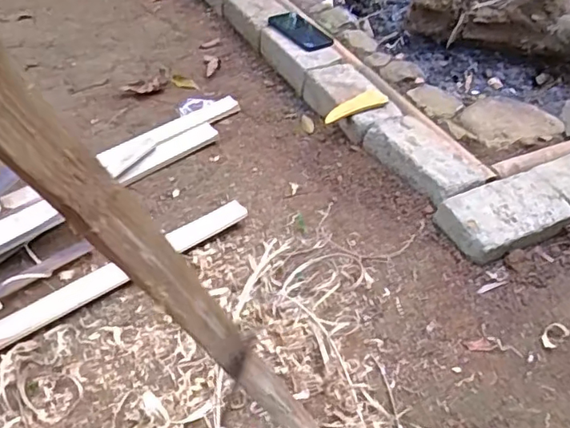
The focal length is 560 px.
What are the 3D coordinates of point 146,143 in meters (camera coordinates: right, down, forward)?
(-0.250, -0.126, 1.003)

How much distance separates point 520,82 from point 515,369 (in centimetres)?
93.7

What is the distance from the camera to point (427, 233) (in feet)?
2.855

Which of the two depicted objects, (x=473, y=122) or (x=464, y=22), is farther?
(x=464, y=22)

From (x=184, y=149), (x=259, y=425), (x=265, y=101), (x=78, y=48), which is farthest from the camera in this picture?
(x=78, y=48)

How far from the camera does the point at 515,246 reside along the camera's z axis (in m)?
0.844

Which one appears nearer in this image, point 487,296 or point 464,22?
point 487,296

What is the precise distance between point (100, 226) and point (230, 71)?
1.120 m

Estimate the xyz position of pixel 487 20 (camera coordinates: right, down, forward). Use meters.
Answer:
(0.497, -0.476, 1.372)

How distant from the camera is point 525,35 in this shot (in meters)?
1.370

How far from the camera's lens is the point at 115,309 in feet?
2.498

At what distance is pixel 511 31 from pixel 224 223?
95.3 centimetres

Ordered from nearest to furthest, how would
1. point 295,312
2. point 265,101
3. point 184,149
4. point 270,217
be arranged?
point 295,312 → point 270,217 → point 184,149 → point 265,101

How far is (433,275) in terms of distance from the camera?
81.9 centimetres

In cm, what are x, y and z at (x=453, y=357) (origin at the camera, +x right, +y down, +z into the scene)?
(22.0, 18.7, 72.9)

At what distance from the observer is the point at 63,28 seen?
1.376m

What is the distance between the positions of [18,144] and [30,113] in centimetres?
1.0

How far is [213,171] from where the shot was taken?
100.6 centimetres

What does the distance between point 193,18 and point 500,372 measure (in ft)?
3.802

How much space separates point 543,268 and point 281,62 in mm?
699

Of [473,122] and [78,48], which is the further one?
[78,48]

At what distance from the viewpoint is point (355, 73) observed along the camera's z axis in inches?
45.10

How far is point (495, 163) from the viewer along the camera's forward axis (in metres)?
1.003
